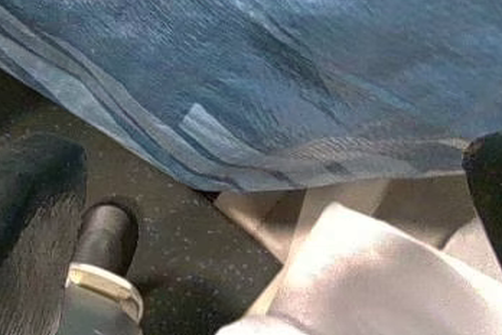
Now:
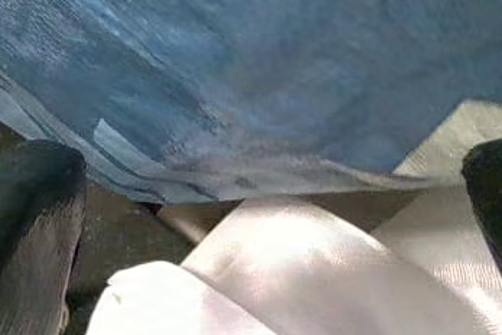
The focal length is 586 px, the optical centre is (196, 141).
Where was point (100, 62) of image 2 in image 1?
[211, 40]
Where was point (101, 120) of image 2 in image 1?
[196, 104]
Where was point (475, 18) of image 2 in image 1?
out of view
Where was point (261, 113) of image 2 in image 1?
[396, 88]
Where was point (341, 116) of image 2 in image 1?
[494, 88]
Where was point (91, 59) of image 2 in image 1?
[202, 37]
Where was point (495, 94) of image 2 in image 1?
out of view
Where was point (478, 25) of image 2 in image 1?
out of view
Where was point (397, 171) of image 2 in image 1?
out of view
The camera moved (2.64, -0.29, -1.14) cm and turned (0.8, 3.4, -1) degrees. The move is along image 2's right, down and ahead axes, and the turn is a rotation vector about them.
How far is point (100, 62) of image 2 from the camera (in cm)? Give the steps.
Same point in image 1: (211, 40)
Lens distortion: small
Corrected for the turn = (211, 40) rotated by (-0.8, -3.4, 1) degrees = (178, 48)
Disparity in x = 178 - 100 = 78 px
Pixels from centre = 178 - 196 = -18 px
Depth = (focal length · move right - pixels from centre · move ahead) / disparity = (586 · 2.64 - (-18) · (-1.14)) / 78 = (1547.04 - 20.52) / 78 = 1526.52 / 78 = 19.6 cm
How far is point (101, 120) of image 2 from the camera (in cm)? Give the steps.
Same point in image 1: (196, 104)
Lens distortion: small
Corrected for the turn = (196, 104) rotated by (-0.8, -3.4, 1) degrees = (162, 112)
Disparity in x = 162 - 101 = 61 px
Pixels from centre = 162 - 196 = -34 px
Depth = (focal length · move right - pixels from centre · move ahead) / disparity = (586 · 2.64 - (-34) · (-1.14)) / 61 = (1547.04 - 38.76) / 61 = 1508.28 / 61 = 24.7 cm
